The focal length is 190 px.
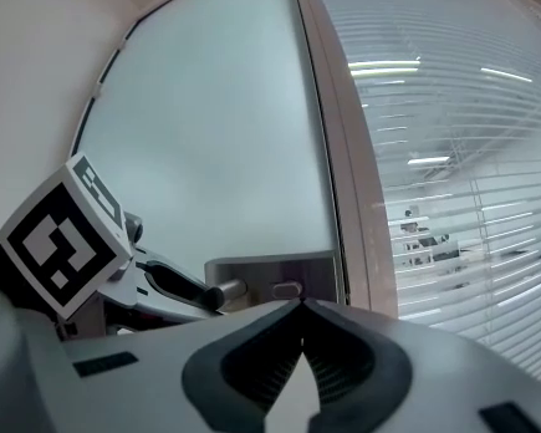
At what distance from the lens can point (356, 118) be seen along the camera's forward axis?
22.2 centimetres

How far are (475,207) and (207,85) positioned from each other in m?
0.544

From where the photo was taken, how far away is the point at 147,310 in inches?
4.93

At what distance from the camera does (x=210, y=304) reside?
18.6 centimetres

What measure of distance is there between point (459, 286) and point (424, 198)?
0.132 metres

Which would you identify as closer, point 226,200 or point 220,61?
point 226,200

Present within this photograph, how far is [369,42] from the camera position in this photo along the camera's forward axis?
0.241m

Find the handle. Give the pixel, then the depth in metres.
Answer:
[224,293], 0.191 metres

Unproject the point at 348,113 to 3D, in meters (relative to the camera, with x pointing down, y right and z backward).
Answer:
(-0.145, 0.106, -0.227)

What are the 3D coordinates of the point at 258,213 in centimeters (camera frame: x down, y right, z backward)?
(-0.4, -1.9, -27.9)

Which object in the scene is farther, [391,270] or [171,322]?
[391,270]

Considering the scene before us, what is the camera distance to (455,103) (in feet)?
0.603

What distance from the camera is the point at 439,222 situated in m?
0.186

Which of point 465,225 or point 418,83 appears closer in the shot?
point 465,225

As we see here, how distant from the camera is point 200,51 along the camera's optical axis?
399mm

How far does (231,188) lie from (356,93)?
241 millimetres

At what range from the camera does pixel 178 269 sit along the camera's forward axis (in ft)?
0.678

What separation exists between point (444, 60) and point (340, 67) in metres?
0.219
